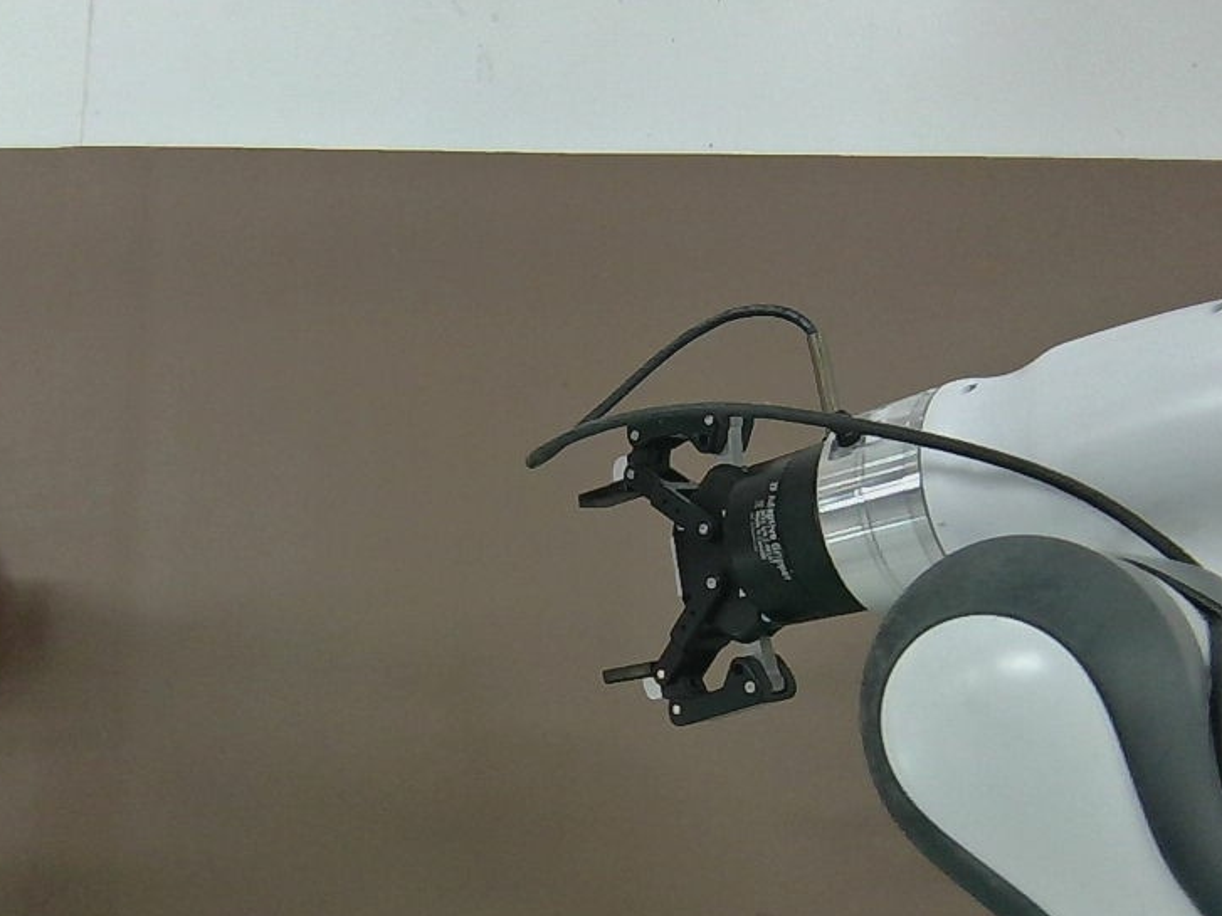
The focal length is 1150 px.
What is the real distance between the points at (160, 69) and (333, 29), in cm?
14.4
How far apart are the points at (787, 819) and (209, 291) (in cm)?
60.8
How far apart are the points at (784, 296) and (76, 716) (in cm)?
63.6
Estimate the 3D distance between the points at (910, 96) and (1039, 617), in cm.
77.4
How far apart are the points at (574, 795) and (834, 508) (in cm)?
45.9
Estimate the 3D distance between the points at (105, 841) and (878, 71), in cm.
85.9
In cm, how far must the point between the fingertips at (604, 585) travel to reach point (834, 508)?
18.3
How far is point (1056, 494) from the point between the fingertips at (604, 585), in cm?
26.7
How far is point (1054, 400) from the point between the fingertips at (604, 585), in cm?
27.1
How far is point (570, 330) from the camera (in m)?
0.914
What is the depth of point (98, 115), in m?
0.929
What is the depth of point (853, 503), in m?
0.446
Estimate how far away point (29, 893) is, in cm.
83.9
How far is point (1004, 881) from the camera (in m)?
0.320
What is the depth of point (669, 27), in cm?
95.9
